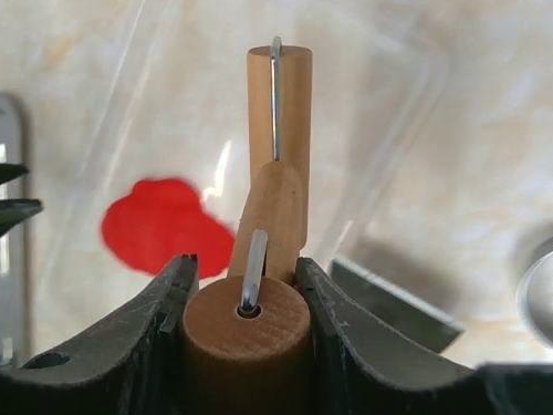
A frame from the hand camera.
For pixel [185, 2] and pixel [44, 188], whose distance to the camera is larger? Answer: pixel [44, 188]
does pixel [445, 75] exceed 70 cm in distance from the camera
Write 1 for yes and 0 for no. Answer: 0
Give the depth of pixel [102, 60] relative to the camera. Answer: around 42.5 cm
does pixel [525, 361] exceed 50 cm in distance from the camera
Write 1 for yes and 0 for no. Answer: 0
